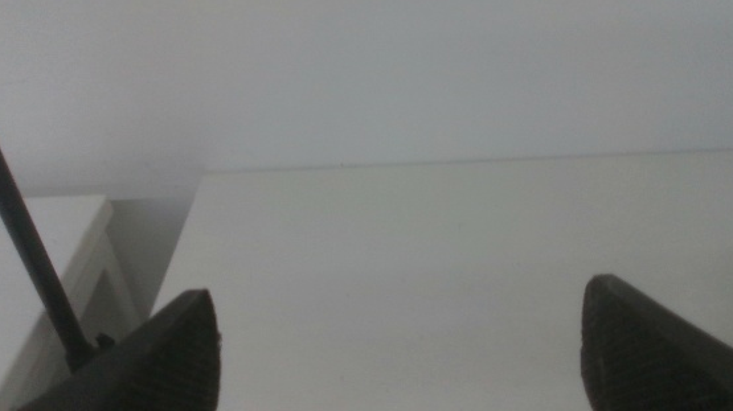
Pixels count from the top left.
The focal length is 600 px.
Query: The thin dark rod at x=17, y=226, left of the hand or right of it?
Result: left
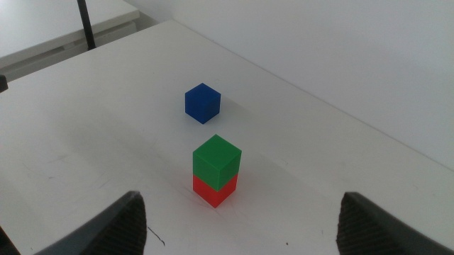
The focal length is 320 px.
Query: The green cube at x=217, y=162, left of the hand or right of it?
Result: left
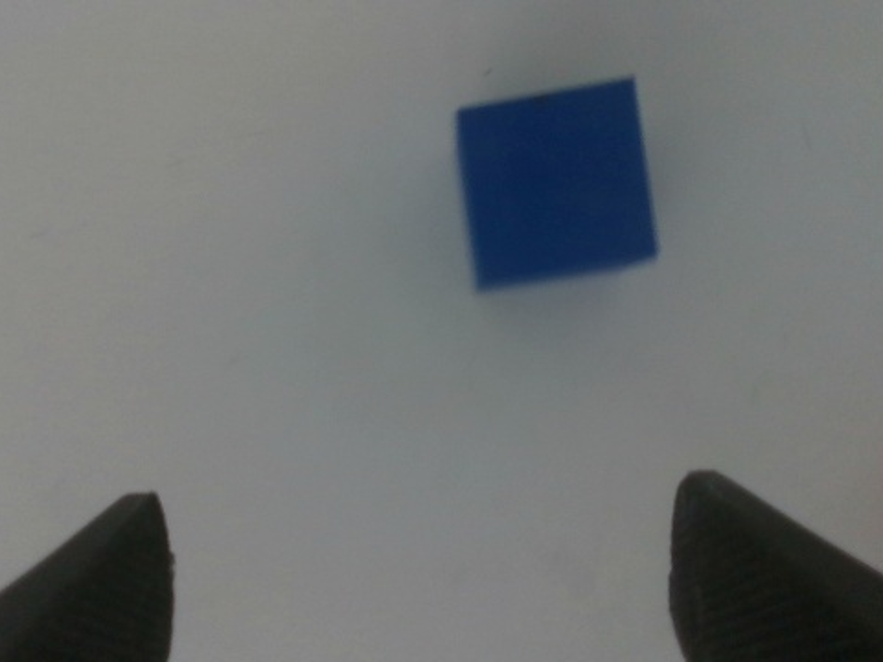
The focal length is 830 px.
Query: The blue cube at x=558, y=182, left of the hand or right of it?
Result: right
